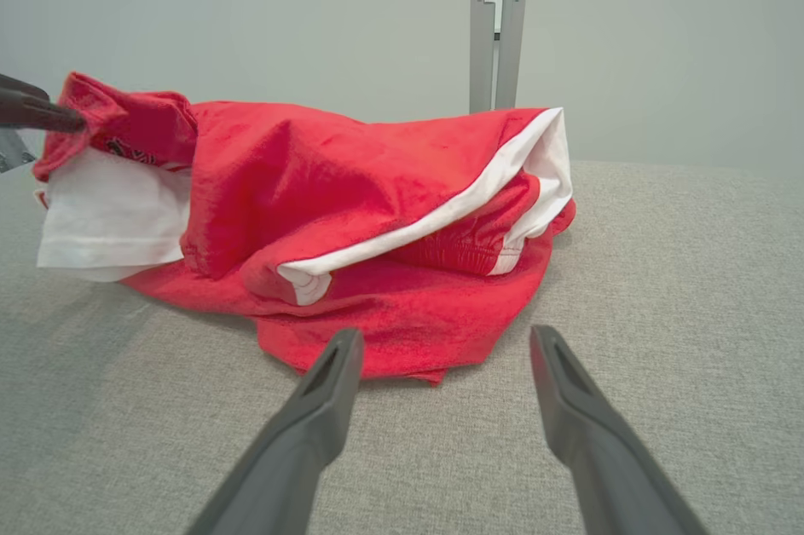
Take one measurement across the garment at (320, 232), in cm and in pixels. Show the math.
True size ≈ 31.2 cm
Edge pixels: (48, 212), (551, 249)
Size in pixels = √((551 - 48)² + (249 - 212)²) = 504 px
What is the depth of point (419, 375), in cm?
21.7
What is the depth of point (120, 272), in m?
0.267
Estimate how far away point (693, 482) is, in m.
0.189
